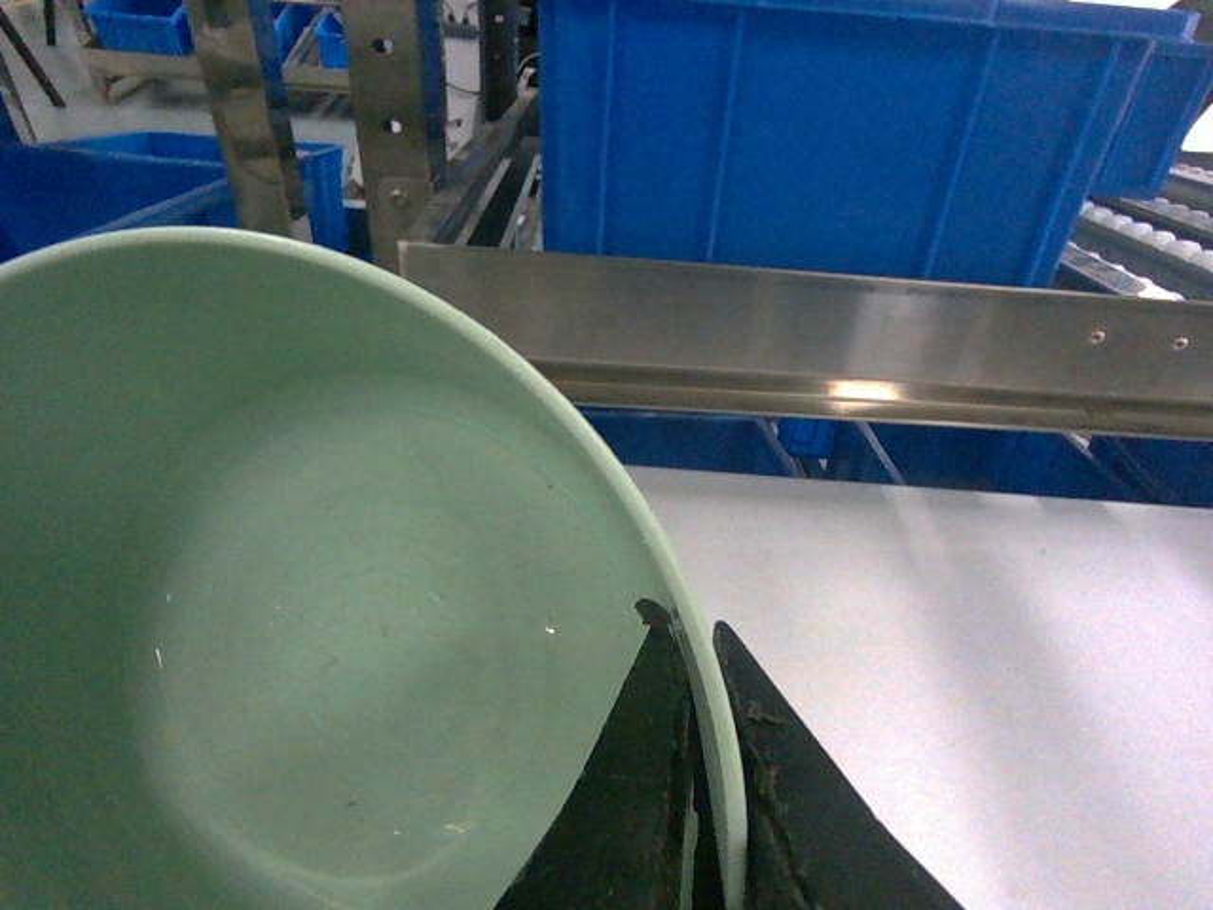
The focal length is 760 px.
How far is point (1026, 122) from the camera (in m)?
0.42
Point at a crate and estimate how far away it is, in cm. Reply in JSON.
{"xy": [869, 137], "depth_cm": 42.7}
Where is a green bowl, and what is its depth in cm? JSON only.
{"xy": [326, 560], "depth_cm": 11.7}
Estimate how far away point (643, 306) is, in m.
0.47
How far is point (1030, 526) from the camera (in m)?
0.60
